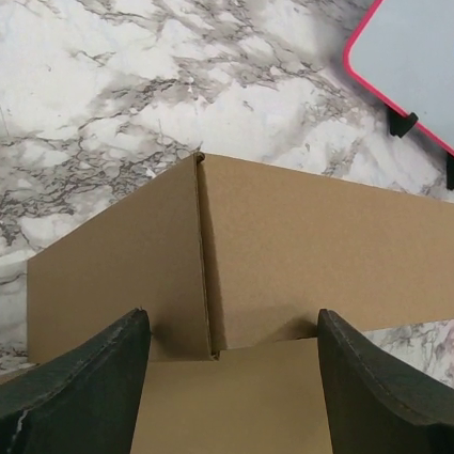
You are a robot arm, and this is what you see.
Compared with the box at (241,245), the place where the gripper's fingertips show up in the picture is lower.
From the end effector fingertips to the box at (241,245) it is 2.5 cm.
